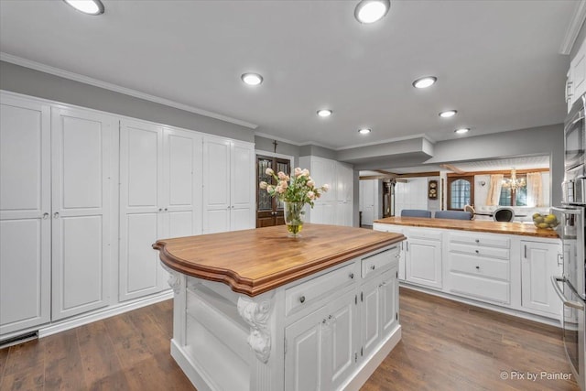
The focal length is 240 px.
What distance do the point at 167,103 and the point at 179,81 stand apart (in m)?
0.67

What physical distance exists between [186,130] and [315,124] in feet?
6.38

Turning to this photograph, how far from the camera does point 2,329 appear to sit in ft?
6.63

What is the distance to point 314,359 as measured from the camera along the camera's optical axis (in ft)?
4.17

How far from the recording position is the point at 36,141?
84.8 inches

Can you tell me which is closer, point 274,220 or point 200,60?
point 200,60

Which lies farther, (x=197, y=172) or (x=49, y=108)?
(x=197, y=172)

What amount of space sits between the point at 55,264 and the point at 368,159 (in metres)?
5.39

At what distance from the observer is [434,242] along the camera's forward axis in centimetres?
316

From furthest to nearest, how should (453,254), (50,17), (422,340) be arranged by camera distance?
1. (453,254)
2. (422,340)
3. (50,17)

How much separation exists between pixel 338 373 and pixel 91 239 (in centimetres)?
262

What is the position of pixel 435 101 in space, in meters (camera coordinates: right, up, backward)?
(1.73, 1.14, -2.89)

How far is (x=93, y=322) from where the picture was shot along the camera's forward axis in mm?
2432

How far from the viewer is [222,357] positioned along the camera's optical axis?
144 centimetres

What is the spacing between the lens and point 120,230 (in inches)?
104

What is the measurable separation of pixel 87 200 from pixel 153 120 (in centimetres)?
115

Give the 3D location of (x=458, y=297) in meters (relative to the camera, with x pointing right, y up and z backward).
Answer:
(2.08, -1.28, -3.01)

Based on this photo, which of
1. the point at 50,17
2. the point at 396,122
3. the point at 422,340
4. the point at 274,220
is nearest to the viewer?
the point at 50,17

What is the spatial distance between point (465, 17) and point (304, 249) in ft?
5.93

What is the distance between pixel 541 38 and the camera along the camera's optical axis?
172cm

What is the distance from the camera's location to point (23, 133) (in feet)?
6.90

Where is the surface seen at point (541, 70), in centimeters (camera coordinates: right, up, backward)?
(225, 114, -216)

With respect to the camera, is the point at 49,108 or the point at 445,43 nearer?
the point at 445,43
